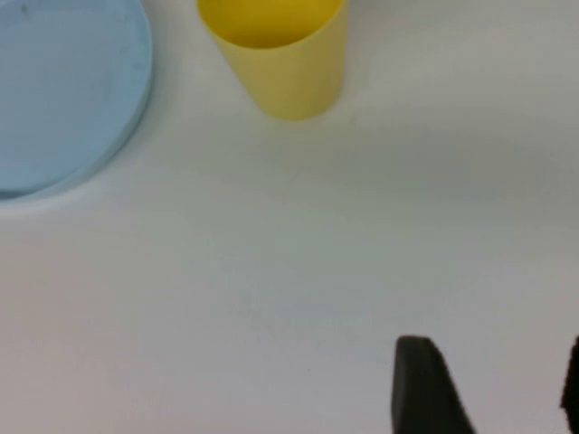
Out of point x=52, y=127 and point x=373, y=257, which one is the farther away? point x=52, y=127
depth from camera for point x=95, y=233 35.1 cm
Please report the distance between the lens and point x=462, y=333. 29.9 cm
Distance, point x=148, y=112 to point x=79, y=346? 15.8 cm
depth of point x=381, y=34 36.7 cm
Tell me if point x=79, y=346 is nearer to the camera than 56 cm. yes
